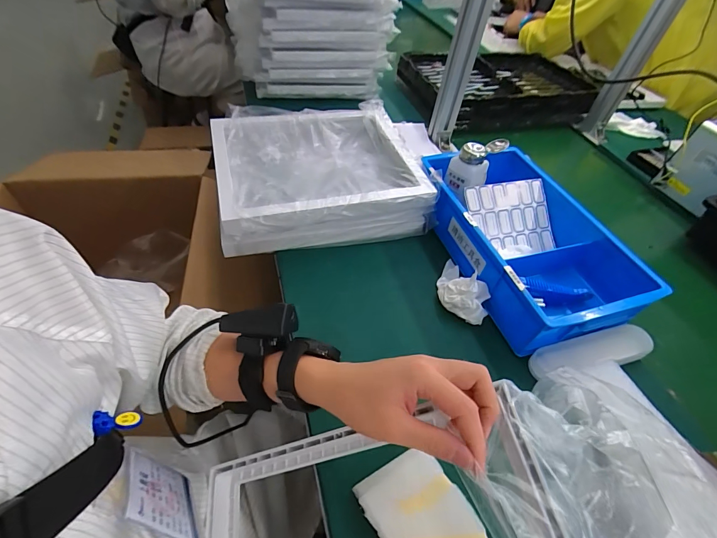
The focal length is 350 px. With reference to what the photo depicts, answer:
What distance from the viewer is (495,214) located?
550mm

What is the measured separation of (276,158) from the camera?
1.964ft

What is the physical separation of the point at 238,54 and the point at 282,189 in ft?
1.575

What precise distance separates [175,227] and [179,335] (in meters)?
0.625

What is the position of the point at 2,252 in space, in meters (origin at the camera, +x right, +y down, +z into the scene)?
(-0.207, -0.009, 0.204)

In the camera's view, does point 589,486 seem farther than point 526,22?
No

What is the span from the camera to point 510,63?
3.289 feet

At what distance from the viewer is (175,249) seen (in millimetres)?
902

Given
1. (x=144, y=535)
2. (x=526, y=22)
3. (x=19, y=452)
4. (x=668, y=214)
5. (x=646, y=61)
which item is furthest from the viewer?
(x=526, y=22)

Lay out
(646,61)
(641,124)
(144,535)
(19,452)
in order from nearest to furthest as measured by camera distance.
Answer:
(19,452)
(144,535)
(646,61)
(641,124)

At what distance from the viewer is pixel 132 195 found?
834 mm

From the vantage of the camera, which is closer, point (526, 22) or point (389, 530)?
point (389, 530)

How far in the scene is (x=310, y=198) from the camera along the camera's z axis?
1.653 ft

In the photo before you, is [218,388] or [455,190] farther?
[455,190]

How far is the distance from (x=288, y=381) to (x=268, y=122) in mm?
489

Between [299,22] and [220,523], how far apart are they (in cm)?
87.2

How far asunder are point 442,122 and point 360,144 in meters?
0.209

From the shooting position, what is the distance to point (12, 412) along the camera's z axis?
18.2cm

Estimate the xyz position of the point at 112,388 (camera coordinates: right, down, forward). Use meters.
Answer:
(-0.191, 0.093, 0.272)

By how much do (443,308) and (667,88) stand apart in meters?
1.091

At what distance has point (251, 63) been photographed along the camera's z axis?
81.9 centimetres

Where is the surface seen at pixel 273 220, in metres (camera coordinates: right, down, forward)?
(-0.117, -0.067, 0.477)

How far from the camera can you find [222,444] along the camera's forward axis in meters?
0.503
